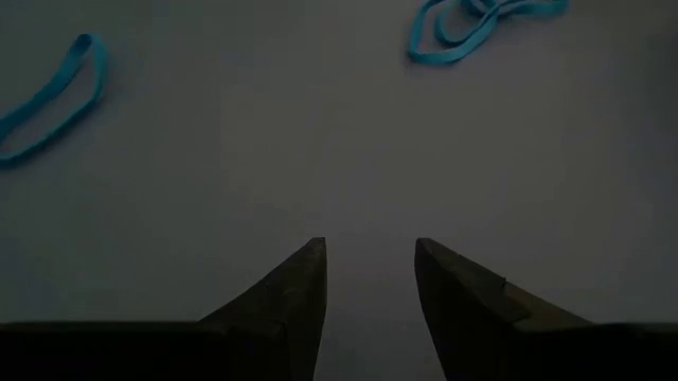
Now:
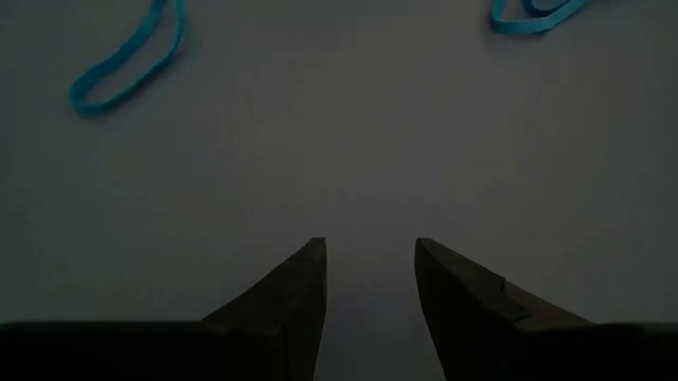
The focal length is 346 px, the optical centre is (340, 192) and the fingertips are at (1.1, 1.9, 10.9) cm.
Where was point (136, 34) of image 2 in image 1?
[51, 82]
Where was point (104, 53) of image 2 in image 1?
[14, 104]
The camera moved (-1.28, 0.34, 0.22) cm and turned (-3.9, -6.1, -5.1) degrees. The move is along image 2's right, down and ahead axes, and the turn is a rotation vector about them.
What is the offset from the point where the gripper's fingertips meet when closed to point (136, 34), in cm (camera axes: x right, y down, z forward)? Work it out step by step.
Same point in image 1: (51, 82)
Lens distortion: small
With the camera's turn undone = (51, 82) rotated by (3.9, 6.1, 5.1) degrees = (113, 42)
Disparity in x = 113 - 136 = -23 px
Pixels from centre = 113 - 340 = -227 px
Depth = (focal length * move right - pixels from centre * move ahead) / disparity = (346 * (-1.28) - (-227) * 0.22) / (-23) = (-442.88 - (-49.94)) / (-23) = -392.94 / (-23) = 17.1 cm
Right of the camera ≈ -10.3 cm
Down from the camera ≈ -7.9 cm
From the fingertips = (right, down, depth) - fingertips = (-10.3, -7.9, 17.1) - (1.1, 1.9, 10.9) = (-11.4, -9.8, 6.2) cm
Between the fingers? no
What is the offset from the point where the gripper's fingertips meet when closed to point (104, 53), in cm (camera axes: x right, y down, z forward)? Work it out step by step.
Same point in image 1: (14, 104)
Lens distortion: small
With the camera's turn undone = (14, 104) rotated by (3.9, 6.1, 5.1) degrees = (81, 62)
Disparity in x = 81 - 104 = -23 px
Pixels from centre = 81 - 340 = -259 px
Depth = (focal length * move right - pixels from centre * move ahead) / disparity = (346 * (-1.28) - (-259) * 0.22) / (-23) = (-442.88 - (-56.98)) / (-23) = -385.9 / (-23) = 16.8 cm
Right of the camera ≈ -11.6 cm
Down from the camera ≈ -6.9 cm
From the fingertips = (right, down, depth) - fingertips = (-11.6, -6.9, 16.8) - (1.1, 1.9, 10.9) = (-12.7, -8.8, 5.9) cm
Between the fingers? no
